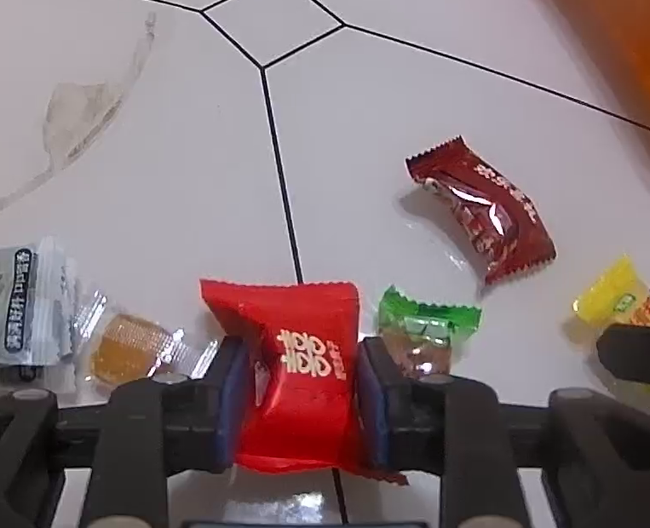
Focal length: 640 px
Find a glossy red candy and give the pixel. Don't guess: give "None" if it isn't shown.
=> (x=297, y=374)
